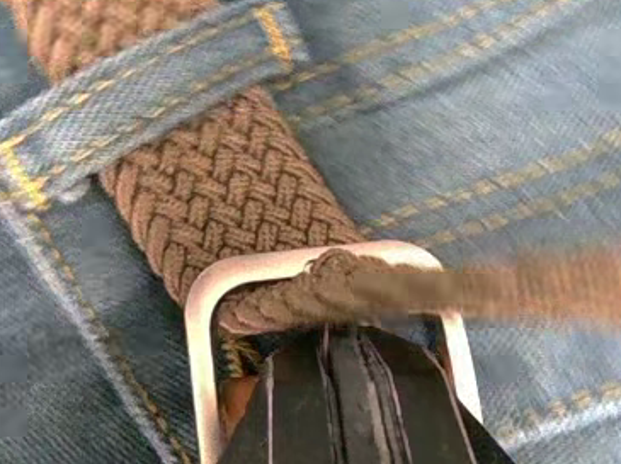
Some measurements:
Query: how about the silver rectangular buckle at x=205, y=367, is it farther than 200mm from the camera
Yes or no?
Result: no
Query: Find the real distance, not the image one, between the spot at pixel x=363, y=444 and the silver rectangular buckle at x=205, y=367. No need to be exact.
Result: 30mm
Query: From the camera, how far is the spot at pixel x=38, y=84? No need to be exact.
Result: 105mm
Query: need distance the spot at pixel x=39, y=289 to the spot at pixel x=615, y=447
No need to be exact.
Result: 95mm
Query: Along the viewing direction, how far away is the spot at pixel x=450, y=323? No need to be exact.
Result: 94mm
Query: Which one is closer to the lens, the spot at pixel x=363, y=444 or the spot at pixel x=487, y=96, in this image?
Result: the spot at pixel x=363, y=444
Query: How far do you reckon the spot at pixel x=450, y=323 is from the spot at pixel x=618, y=106? No need to be exact.
Result: 53mm
